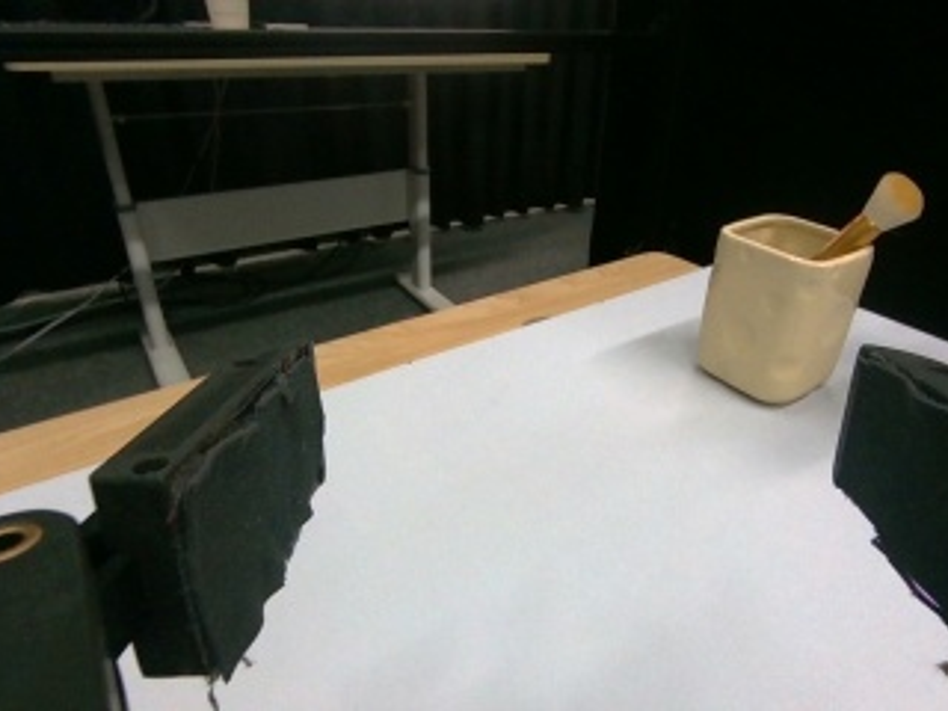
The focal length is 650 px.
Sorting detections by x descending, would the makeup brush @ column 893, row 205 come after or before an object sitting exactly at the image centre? before
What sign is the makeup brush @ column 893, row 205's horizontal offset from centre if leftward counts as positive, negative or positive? negative
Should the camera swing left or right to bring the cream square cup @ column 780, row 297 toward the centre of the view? right
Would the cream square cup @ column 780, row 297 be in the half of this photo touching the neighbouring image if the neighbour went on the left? no
